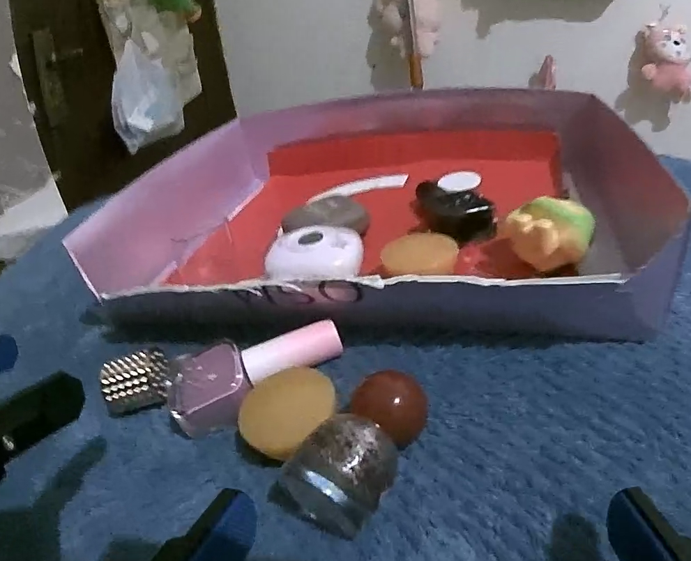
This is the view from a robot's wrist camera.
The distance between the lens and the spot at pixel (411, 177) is 33.9 centimeters.
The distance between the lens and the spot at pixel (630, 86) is 101.3 centimeters.
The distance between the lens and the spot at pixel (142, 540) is 12.9 centimeters.
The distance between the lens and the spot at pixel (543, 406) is 13.8 centimeters.
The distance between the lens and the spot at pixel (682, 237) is 12.0 centimeters.
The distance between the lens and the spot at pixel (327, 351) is 17.8 centimeters.
